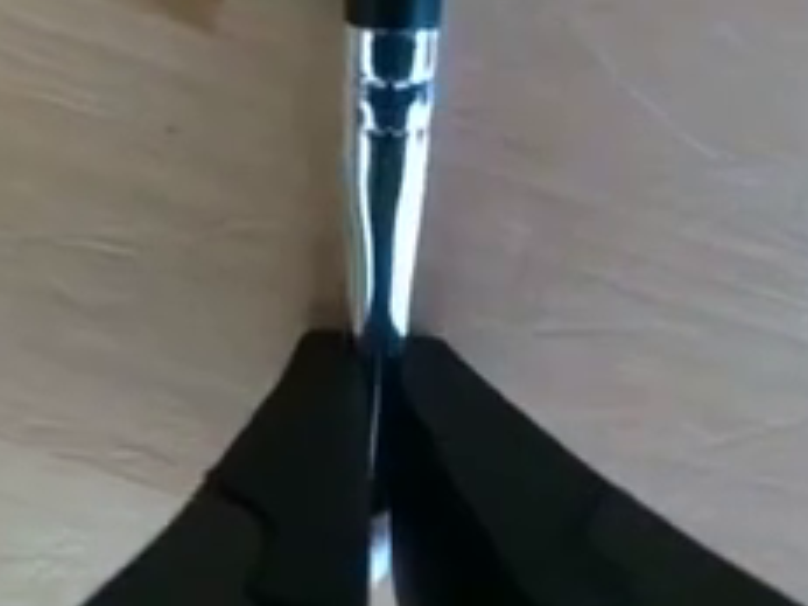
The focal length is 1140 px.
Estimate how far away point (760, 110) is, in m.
0.095
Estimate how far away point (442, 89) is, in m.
0.094
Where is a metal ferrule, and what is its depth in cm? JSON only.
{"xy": [393, 57], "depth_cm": 9.2}
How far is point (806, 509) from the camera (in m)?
0.111
